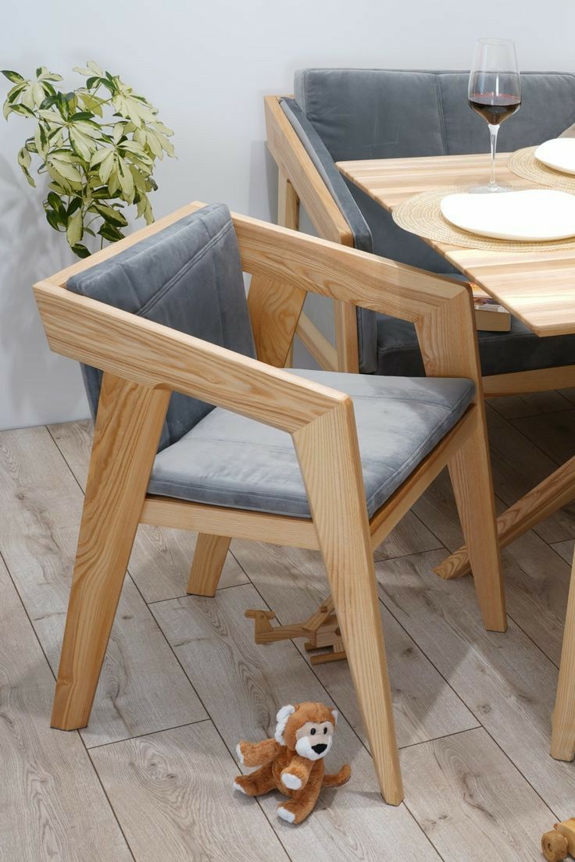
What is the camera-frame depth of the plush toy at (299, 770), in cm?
329.9
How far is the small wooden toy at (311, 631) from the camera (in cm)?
359.1
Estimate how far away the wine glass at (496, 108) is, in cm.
337.2
